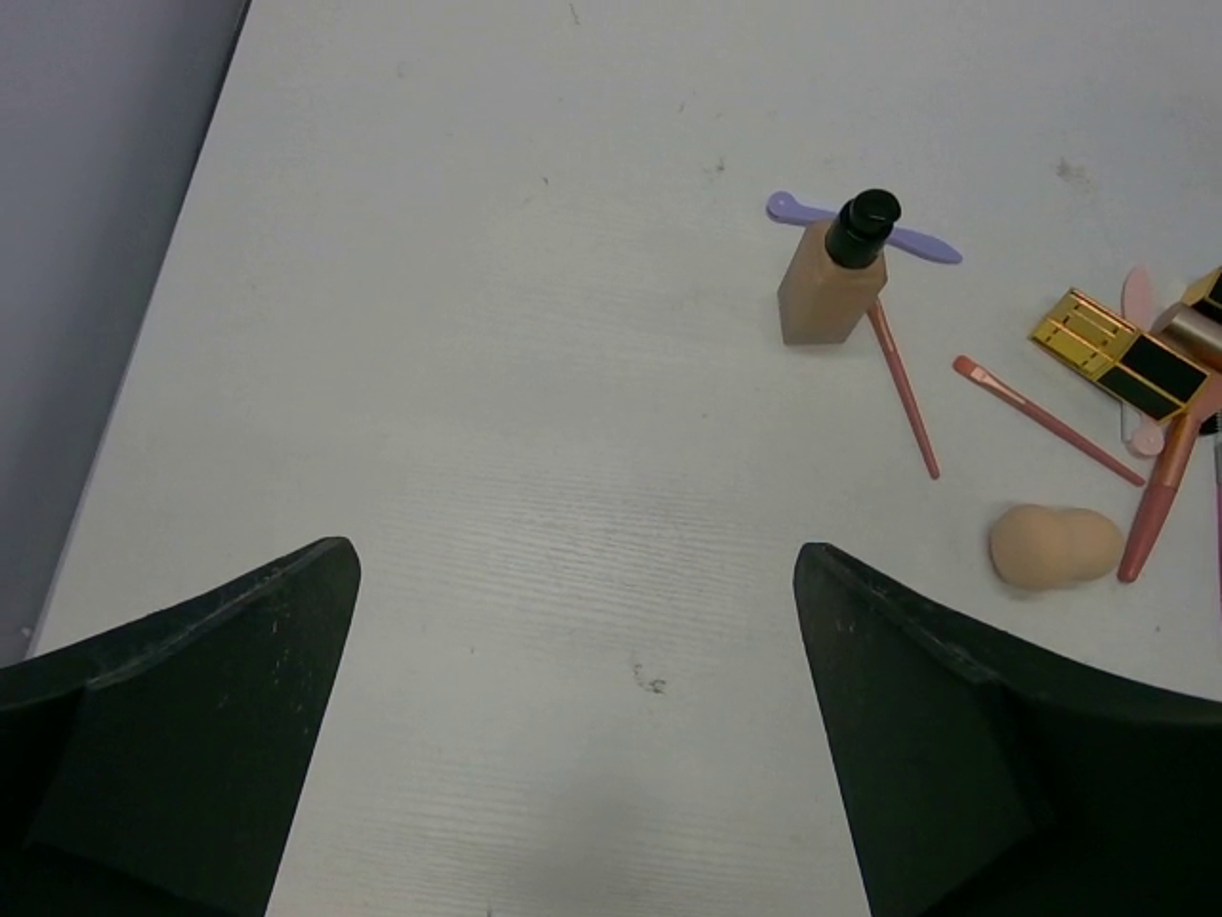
If told to leave out the wider object, which of the dark cap at (860,234) or the tan bottle at (833,281) would you keep?
A) the dark cap
B) the tan bottle
Answer: A
If the ratio of the length of the dark cap at (860,234) to the length of the tan bottle at (833,281) were reported as greater than 1, would that be an error?
A) yes
B) no
Answer: A
